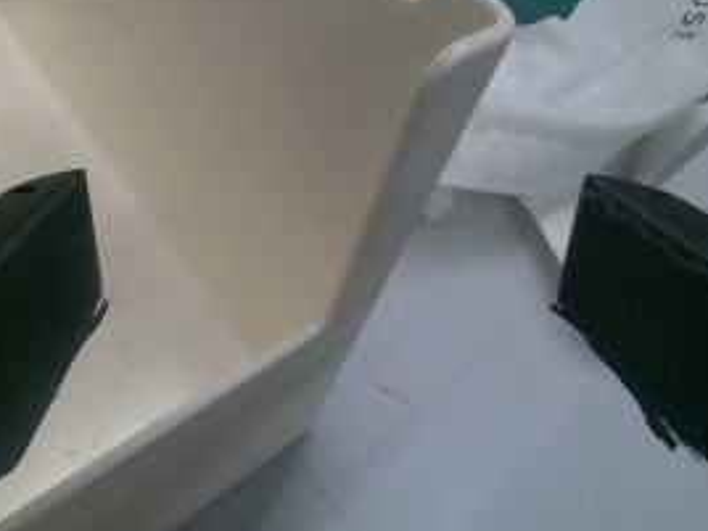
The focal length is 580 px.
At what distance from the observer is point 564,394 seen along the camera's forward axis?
8.48 inches

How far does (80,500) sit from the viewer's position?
0.083 m

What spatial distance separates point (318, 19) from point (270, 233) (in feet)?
0.203

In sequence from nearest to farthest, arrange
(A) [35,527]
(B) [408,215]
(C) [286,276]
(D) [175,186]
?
(A) [35,527] < (B) [408,215] < (C) [286,276] < (D) [175,186]

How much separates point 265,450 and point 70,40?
0.535 ft

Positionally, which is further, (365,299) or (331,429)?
(331,429)

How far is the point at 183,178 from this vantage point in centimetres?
17.5

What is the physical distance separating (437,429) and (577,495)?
49 millimetres

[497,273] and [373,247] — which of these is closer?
[373,247]

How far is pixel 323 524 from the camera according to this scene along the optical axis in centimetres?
17.2

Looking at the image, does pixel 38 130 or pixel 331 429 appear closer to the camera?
pixel 331 429

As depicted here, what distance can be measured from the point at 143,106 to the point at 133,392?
9.1cm

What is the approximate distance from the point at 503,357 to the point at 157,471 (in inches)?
5.80

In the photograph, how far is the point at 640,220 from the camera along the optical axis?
0.085 m

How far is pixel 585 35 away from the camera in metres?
0.287

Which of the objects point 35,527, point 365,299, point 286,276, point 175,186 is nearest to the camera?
point 35,527

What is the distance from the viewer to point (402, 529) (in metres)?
0.177

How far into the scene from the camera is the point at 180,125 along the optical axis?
15.9cm

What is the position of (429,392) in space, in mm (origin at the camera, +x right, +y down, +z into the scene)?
(26, 44, 205)

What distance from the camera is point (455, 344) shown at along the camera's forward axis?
0.218m

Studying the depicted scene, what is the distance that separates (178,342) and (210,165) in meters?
0.068

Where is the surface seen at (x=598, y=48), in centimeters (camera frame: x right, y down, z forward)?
(11.6, -10.4, 28.6)

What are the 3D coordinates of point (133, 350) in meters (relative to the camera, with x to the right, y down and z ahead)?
(-0.074, 0.028, 0.186)
